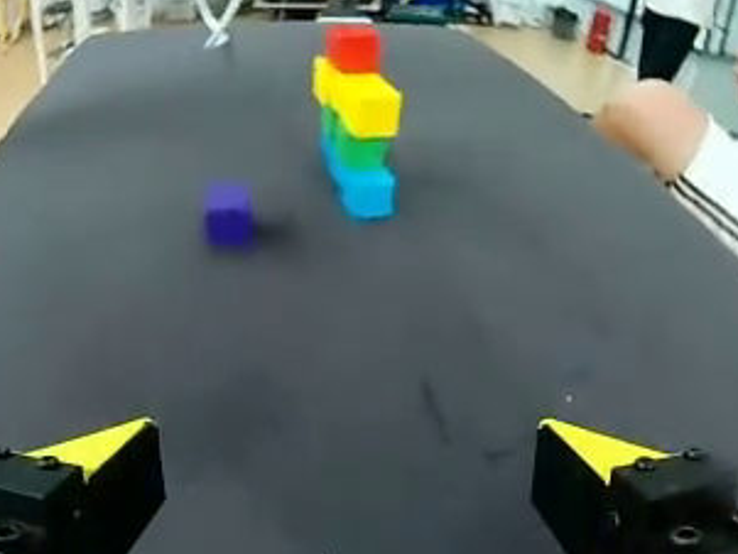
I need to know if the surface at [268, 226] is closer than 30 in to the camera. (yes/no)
Yes
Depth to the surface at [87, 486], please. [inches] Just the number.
3.0
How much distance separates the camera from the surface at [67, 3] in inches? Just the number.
121.1
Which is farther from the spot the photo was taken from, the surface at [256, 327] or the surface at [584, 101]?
surface at [584, 101]
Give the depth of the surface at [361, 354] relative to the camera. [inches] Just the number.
10.8
